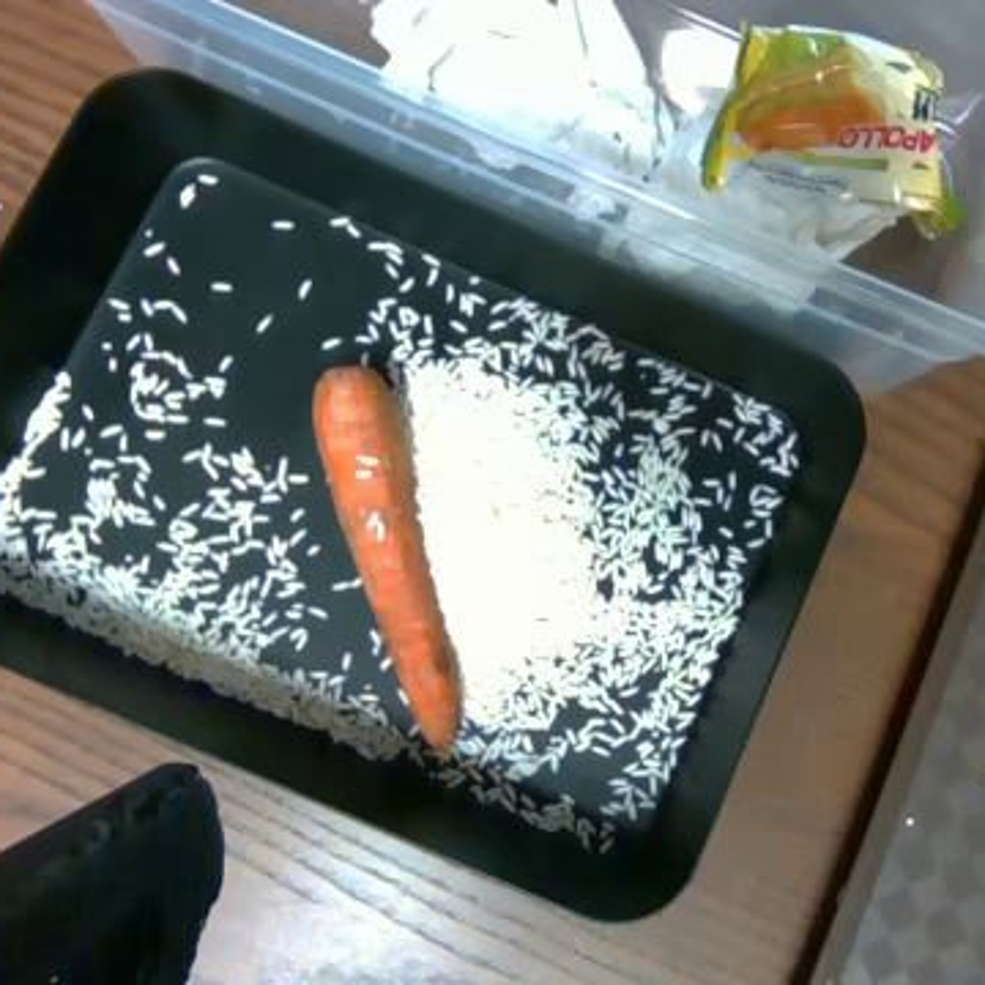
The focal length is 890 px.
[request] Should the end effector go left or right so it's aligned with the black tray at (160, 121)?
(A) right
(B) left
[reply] (B) left
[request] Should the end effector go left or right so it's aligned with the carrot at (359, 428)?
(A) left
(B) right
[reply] (A) left
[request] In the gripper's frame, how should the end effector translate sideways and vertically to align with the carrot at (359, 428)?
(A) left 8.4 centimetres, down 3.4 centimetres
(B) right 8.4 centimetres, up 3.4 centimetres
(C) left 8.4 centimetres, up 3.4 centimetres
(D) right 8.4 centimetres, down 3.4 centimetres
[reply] (A) left 8.4 centimetres, down 3.4 centimetres
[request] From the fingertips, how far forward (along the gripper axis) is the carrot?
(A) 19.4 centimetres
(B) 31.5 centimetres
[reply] (A) 19.4 centimetres
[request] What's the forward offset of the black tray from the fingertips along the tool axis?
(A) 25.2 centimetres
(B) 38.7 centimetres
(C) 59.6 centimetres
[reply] (A) 25.2 centimetres
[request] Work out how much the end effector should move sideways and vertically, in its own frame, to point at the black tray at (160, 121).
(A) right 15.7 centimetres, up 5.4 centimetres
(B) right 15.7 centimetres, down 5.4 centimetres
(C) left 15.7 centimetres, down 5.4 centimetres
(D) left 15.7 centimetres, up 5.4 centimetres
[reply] (D) left 15.7 centimetres, up 5.4 centimetres
